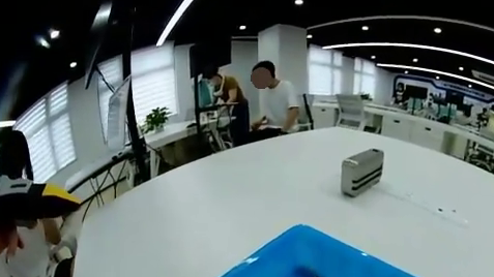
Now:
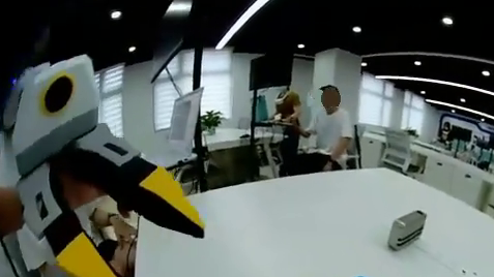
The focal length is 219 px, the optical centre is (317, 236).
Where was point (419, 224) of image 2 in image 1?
[377, 164]
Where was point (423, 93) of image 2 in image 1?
[373, 58]
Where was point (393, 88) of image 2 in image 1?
[341, 56]
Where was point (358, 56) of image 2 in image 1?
[303, 29]
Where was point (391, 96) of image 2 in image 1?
[341, 65]
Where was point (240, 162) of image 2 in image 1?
[191, 152]
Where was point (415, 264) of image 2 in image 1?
[379, 208]
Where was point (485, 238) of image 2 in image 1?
[457, 177]
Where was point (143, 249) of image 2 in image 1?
[81, 249]
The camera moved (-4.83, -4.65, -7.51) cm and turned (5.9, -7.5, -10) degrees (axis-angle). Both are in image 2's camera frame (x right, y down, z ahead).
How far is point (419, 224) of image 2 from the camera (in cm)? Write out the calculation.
Match in image 1: (377, 164)
Lens distortion: too large to triangulate
Estimated depth ≈ 46.7 cm
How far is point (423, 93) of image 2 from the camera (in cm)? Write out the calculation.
Match in image 1: (373, 58)
Lens distortion: too large to triangulate
Estimated depth ≈ 447.7 cm
